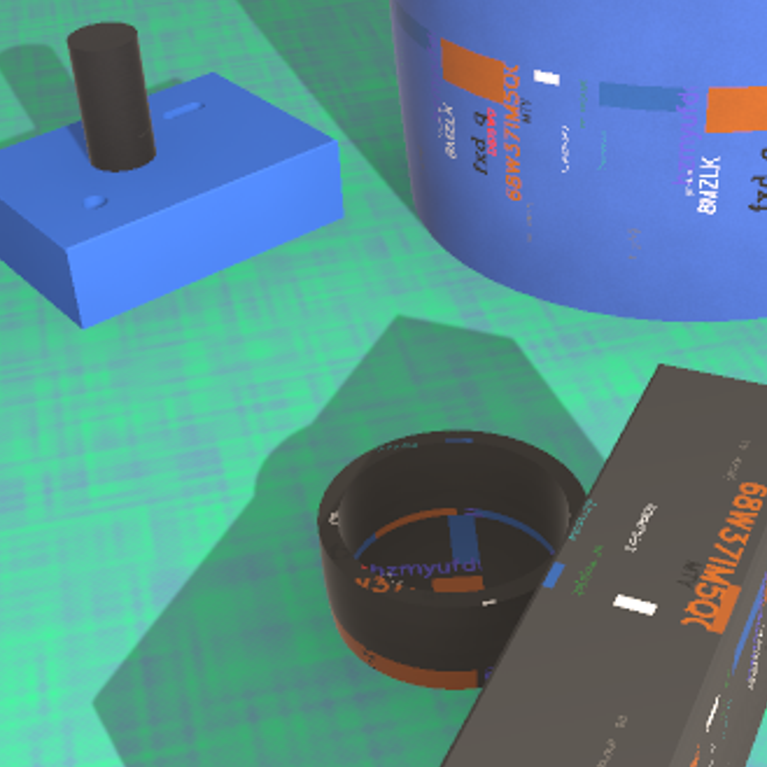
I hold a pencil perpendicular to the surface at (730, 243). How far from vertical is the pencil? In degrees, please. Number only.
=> 86
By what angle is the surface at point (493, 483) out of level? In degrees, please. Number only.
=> 88
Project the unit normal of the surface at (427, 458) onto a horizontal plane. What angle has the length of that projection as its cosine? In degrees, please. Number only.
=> 1
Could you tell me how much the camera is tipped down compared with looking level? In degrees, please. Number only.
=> 35
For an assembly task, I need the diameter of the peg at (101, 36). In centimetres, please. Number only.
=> 1.9
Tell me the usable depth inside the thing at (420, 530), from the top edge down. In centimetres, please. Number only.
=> 1.9
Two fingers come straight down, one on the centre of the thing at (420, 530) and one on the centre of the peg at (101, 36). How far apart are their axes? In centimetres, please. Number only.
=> 18.1
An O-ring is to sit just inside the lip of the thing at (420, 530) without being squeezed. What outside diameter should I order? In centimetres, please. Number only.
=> 4.5
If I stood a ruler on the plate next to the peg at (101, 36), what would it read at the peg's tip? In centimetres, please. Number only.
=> 3.5
